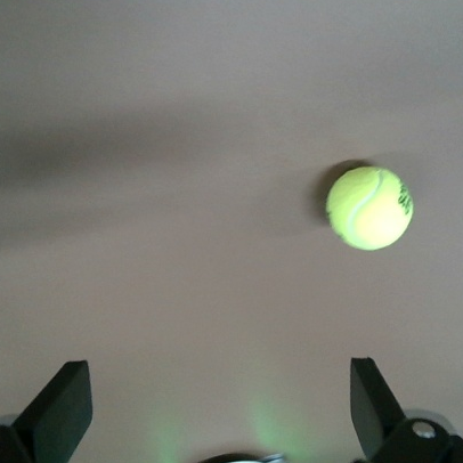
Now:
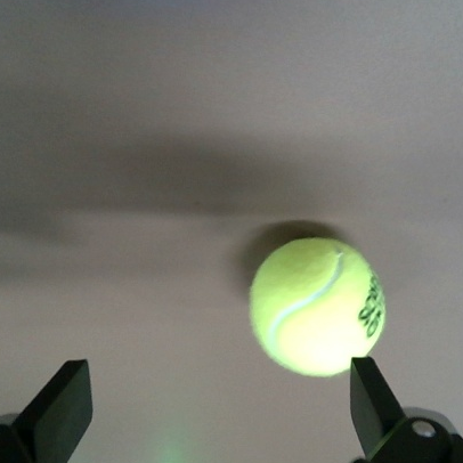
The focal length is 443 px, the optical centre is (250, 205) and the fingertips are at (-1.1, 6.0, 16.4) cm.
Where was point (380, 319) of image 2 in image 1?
[410, 204]
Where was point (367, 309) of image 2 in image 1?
[402, 197]
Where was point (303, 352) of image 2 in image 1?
[371, 230]
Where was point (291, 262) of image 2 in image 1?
[351, 181]
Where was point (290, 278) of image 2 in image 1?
[353, 189]
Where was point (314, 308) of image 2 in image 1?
[373, 200]
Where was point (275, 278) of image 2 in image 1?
[343, 193]
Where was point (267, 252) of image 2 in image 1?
[332, 182]
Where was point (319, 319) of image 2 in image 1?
[377, 207]
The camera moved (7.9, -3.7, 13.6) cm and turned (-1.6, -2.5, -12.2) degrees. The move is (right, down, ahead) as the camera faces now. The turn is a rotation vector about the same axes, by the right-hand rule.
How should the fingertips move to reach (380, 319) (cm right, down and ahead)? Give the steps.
In image 1: (410, 204)
Lens distortion: small
Without the rotation = (410, 204) rotated by (1.6, 2.5, 12.2) degrees = (430, 228)
Disparity in y = 228 - 319 = -91 px
Pixels from centre = 228 - 205 = 23 px
Depth = (focal length * move down - pixels from centre * move ahead) / disparity = (443 * (-3.7) - 23 * 13.6) / (-91) = (-1639.1 - 312.8) / (-91) = -1951.9 / (-91) = 21.4 cm
Right of the camera = (x - centre x) * depth / focal length = (380 - 250) * 21.4 / 443 = 6.3 cm
Down from the camera = (y - centre y) * depth / focal length = (319 - 205) * 21.4 / 443 = 5.5 cm
Offset = (right, down, depth) - fingertips = (6.3, 5.5, 21.4) - (-1.1, 6.0, 16.4) = (7.4, -0.5, 5.0) cm
Between the fingers? no
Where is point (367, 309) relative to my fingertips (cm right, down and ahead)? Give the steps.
In image 1: (402, 197)
Lens distortion: small
Without the rotation = (402, 197) rotated by (1.6, 2.5, 12.2) degrees = (423, 219)
Disparity in y = 219 - 309 = -90 px
Pixels from centre = 219 - 205 = 14 px
Depth = (focal length * move down - pixels from centre * move ahead) / disparity = (443 * (-3.7) - 14 * 13.6) / (-90) = (-1639.1 - 190.4) / (-90) = -1829.5 / (-90) = 20.3 cm
Right of the camera = (x - centre x) * depth / focal length = (367 - 250) * 20.3 / 443 = 5.4 cm
Down from the camera = (y - centre y) * depth / focal length = (309 - 205) * 20.3 / 443 = 4.8 cm
Offset = (right, down, depth) - fingertips = (5.4, 4.8, 20.3) - (-1.1, 6.0, 16.4) = (6.5, -1.2, 3.9) cm
Between the fingers? no
